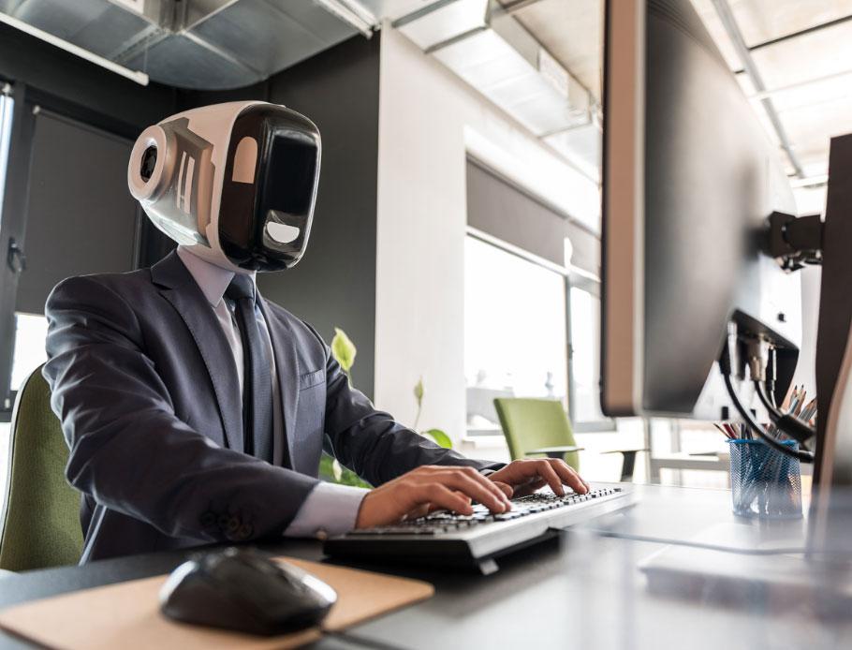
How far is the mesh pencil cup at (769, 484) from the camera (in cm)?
88.2
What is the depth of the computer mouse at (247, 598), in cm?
43.2
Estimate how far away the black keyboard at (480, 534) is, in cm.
61.7
